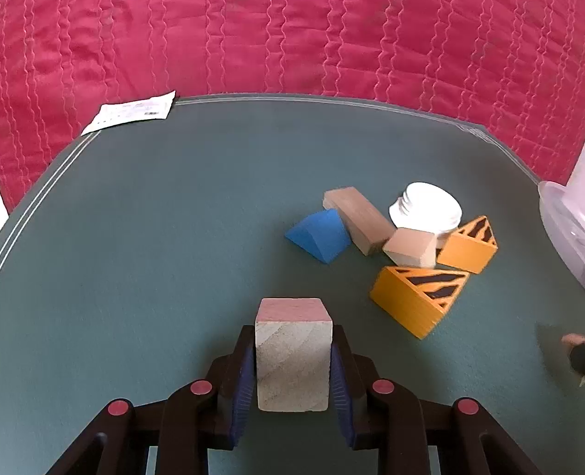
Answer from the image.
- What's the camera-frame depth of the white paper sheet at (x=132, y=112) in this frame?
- about 14.4 inches
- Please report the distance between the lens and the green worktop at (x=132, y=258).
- about 6.9 inches
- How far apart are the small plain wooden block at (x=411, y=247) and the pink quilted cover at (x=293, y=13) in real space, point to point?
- about 17.0 inches
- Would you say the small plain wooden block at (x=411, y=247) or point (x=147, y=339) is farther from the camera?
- the small plain wooden block at (x=411, y=247)
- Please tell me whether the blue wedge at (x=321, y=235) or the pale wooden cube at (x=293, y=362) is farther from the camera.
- the blue wedge
